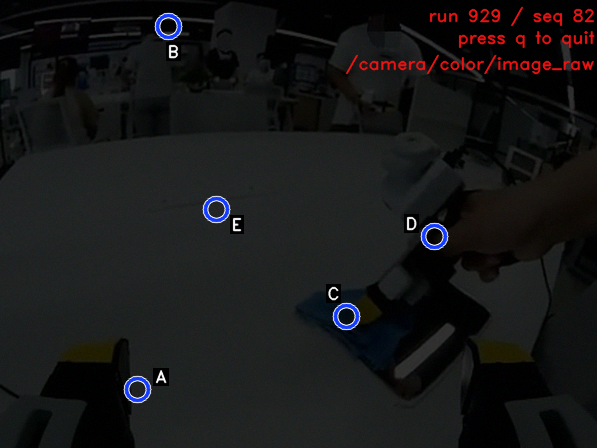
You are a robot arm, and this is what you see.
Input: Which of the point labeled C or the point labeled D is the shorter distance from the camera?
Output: point labeled D
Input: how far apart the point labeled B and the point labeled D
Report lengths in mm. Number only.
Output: 5846
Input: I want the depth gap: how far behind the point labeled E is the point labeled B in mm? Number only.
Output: 3507
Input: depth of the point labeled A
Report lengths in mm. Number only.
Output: 211
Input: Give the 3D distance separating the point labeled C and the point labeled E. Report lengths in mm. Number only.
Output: 350
